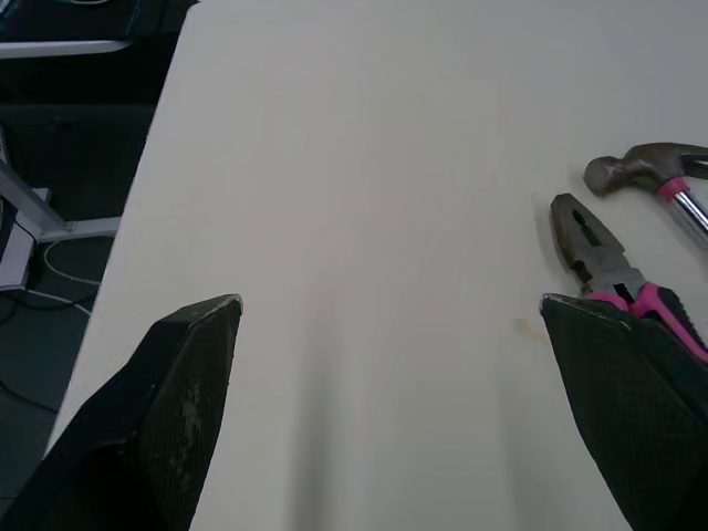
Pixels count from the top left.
shallower of point 418,229 and point 616,499 = Point 616,499.
point 616,499 to point 418,229 straight line = 17.0 centimeters.
depth reading for point 172,379 = 6.3 centimeters.
point 637,278 depth (from camera) = 20.1 centimeters.
depth of point 346,281 = 21.9 centimeters.
deeper object, point 313,302 vs point 571,321 = Point 313,302.
Euclidean distance point 571,321 to point 637,278 = 14.1 centimeters.
